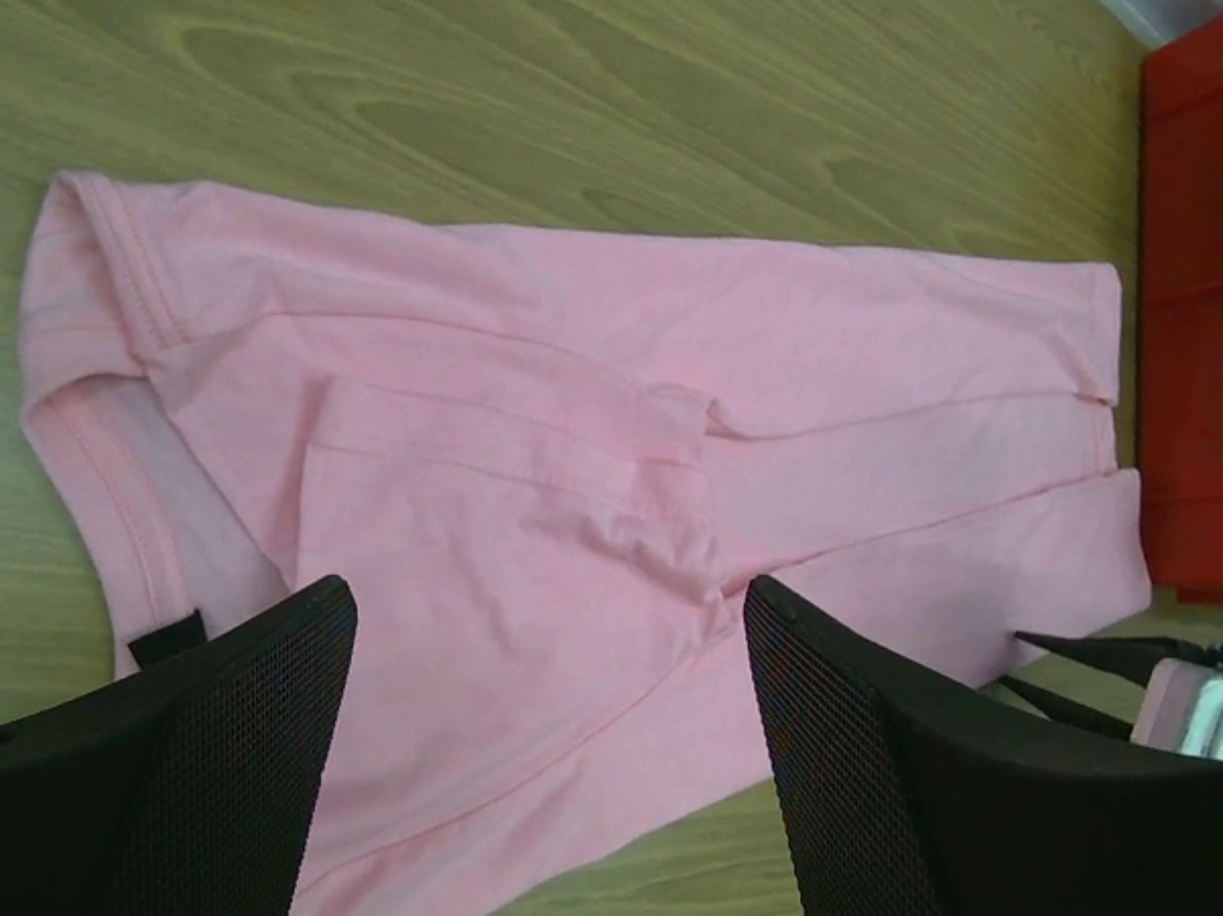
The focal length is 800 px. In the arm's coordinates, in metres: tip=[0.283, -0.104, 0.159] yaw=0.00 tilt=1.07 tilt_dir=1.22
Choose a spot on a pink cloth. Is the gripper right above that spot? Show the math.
Pink cloth: at (547, 441)
Going straight down, the gripper lands at: (338, 587)
Gap right in the picture: about 0.080 m
Gap up in the picture: about 0.056 m
Picture right, in the arm's axes = (cos(yaw), sin(yaw)) = (cos(0.00), sin(0.00)) = (1.000, 0.000)
Picture up, in the arm's axes = (-sin(yaw), cos(yaw)) = (0.000, 1.000)
Move = gap right * picture right + gap up * picture up = 0.080 * (1.000, 0.000) + 0.056 * (0.000, 1.000) = (0.080, 0.056) m
Target = tip + move = (0.283, -0.104) + (0.080, 0.056) = (0.363, -0.048) m
Length of the move = sqrt(0.080^2 + 0.056^2) = 0.098 m
Lined up (within 0.02 m)? 0.098 >= 0.02, so no
